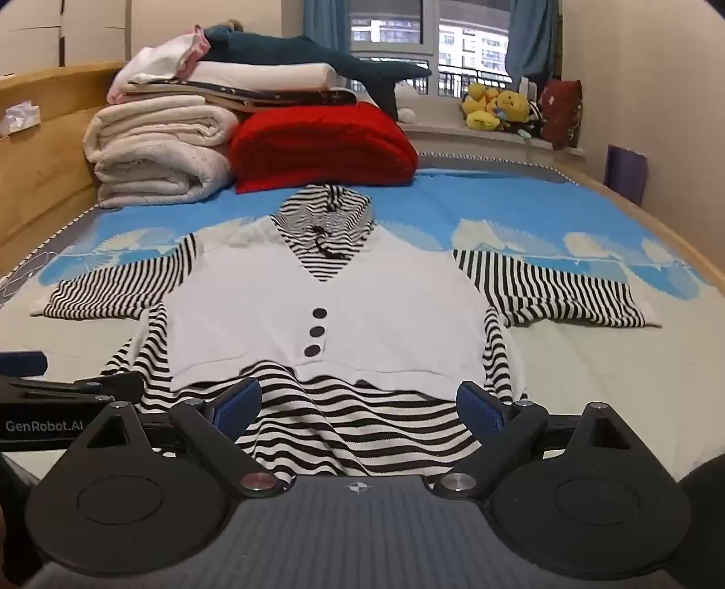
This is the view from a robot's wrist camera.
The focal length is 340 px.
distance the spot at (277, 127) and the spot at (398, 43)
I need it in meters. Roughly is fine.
roughly 1.61 meters
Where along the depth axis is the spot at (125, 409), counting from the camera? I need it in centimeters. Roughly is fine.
roughly 8 centimeters
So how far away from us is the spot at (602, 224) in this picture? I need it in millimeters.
roughly 818 millimeters
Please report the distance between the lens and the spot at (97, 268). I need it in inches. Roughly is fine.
roughly 24 inches
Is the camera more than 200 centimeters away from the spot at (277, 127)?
no
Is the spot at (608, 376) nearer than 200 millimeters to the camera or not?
no
